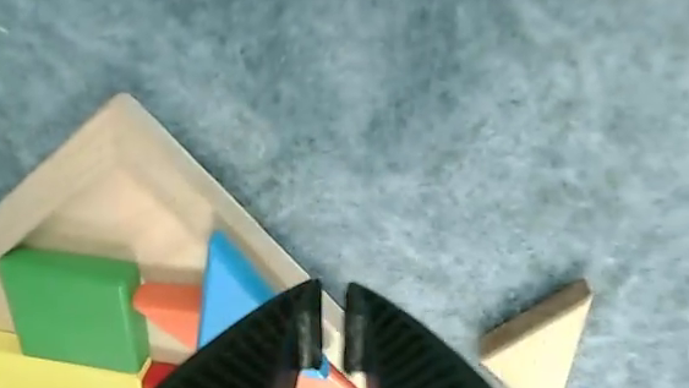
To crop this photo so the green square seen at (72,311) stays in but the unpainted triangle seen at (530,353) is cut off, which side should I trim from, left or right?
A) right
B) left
A
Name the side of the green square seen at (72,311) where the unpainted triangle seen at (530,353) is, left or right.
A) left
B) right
B
